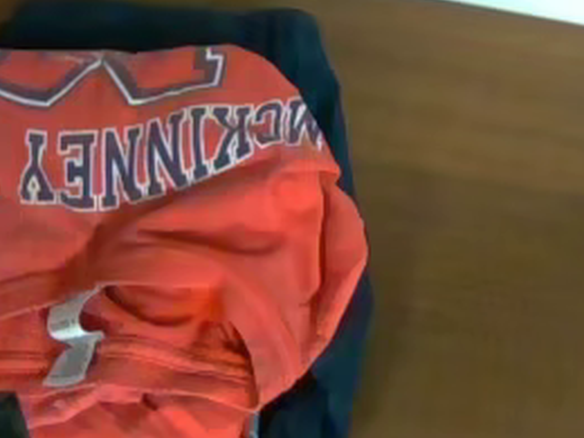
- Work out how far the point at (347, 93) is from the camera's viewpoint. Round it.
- Approx. 0.54 meters
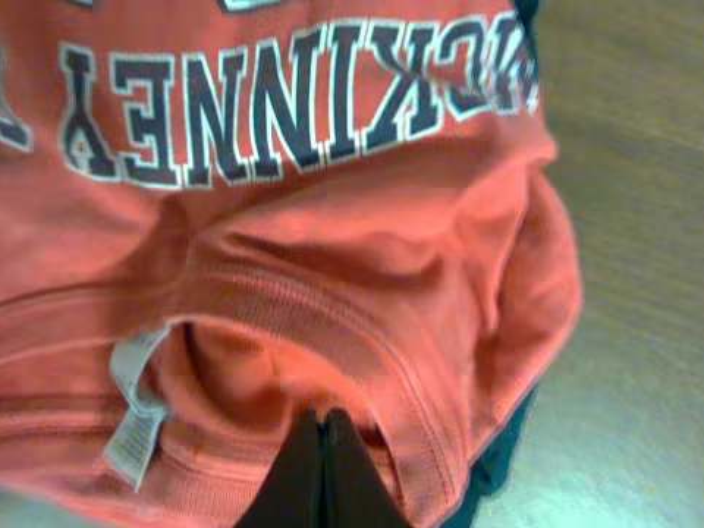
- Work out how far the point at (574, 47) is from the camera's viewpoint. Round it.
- Approx. 0.26 meters
